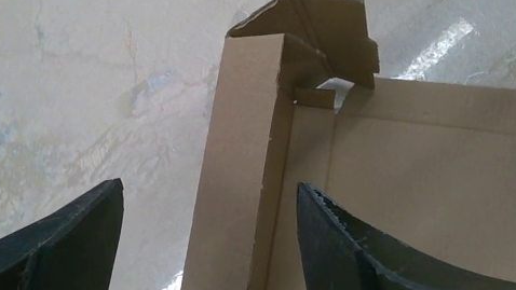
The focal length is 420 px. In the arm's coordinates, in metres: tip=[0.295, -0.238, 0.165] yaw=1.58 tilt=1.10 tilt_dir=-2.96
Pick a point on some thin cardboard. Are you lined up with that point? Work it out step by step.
Thin cardboard: at (453, 168)
Going straight down, the gripper lands at: (223, 193)
Offset right in the picture ≈ 0.107 m
Offset up in the picture ≈ 0.021 m
Picture right, in the arm's axes = (cos(yaw), sin(yaw)) = (cos(1.58), sin(1.58)) = (-0.009, 1.000)
Picture up, in the arm's axes = (-sin(yaw), cos(yaw)) = (-1.000, -0.009)
Move = offset right * picture right + offset up * picture up = 0.107 * (-0.009, 1.000) + 0.021 * (-1.000, -0.009) = (-0.022, 0.107) m
Goal = tip + move = (0.295, -0.238) + (-0.022, 0.107) = (0.273, -0.131) m
Distance to move = sqrt((-0.022)^2 + 0.107^2) = 0.109 m
Lined up (within 0.02 m)? 0.109 >= 0.02, so no
